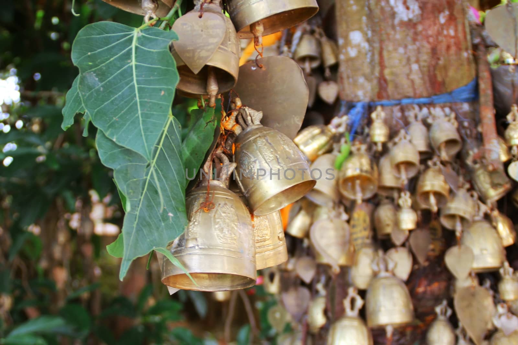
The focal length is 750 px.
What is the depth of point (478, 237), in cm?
114.0
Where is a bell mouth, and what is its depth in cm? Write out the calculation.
Location: (208, 281)
Opposite edges: (162, 281), (255, 282)
Span in pixels = sqrt((255 - 162)^2 + (282 - 281)^2) = 93 px
Real span ≈ 10.7 cm
Depth = focal length * real span / span in pixels = 750 * 10.7 / 93 = 86.3 cm
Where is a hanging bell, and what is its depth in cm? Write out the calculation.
Location: (214, 239)
Opposite edges: (208, 290), (220, 147)
Span in pixels = sqrt((220 - 208)^2 + (290 - 147)^2) = 144 px
Real span ≈ 15.6 cm
Depth = focal length * real span / span in pixels = 750 * 15.6 / 144 = 81.2 cm
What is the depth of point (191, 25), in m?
0.802
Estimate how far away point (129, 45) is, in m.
0.780
